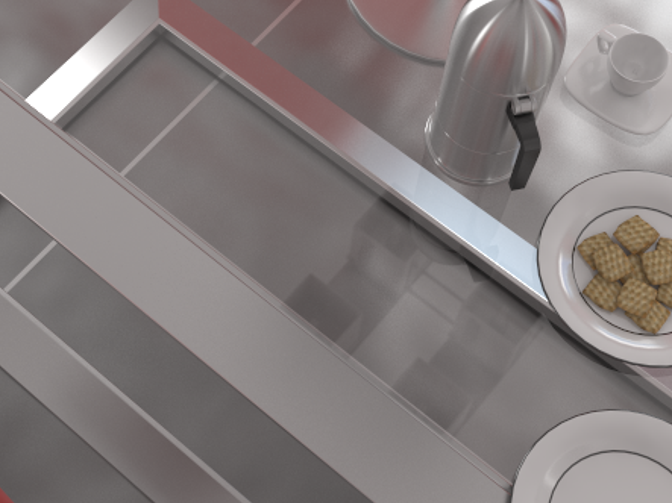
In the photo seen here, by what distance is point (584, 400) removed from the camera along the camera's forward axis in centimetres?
134

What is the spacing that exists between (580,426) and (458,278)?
189mm

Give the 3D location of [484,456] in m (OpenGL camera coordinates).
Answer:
(0.14, -0.19, -1.31)

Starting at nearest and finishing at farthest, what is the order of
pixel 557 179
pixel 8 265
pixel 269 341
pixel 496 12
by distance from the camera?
pixel 496 12 → pixel 269 341 → pixel 557 179 → pixel 8 265

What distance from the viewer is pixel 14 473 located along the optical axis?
228 cm

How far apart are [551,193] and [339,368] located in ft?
0.98

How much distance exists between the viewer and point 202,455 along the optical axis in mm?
2314

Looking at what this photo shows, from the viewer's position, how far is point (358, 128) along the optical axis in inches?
57.1

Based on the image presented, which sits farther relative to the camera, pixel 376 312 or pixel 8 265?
pixel 8 265

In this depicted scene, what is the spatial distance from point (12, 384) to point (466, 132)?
4.17ft

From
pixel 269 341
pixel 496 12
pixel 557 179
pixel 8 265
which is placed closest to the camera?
pixel 496 12

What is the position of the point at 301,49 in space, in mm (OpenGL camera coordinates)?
(-39, 225, -1487)

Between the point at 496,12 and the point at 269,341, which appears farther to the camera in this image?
the point at 269,341

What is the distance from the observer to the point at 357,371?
1.34 m

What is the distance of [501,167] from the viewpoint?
1403 millimetres

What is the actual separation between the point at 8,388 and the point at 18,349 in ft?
0.24

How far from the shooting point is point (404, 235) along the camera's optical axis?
4.59 ft

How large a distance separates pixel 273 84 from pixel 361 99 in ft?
0.32

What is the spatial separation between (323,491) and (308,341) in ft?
3.30

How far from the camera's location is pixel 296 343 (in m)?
1.35

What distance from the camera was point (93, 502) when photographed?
2270 mm

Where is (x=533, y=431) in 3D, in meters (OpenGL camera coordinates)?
(0.19, -0.17, -1.32)

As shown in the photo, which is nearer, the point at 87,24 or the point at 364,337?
the point at 364,337
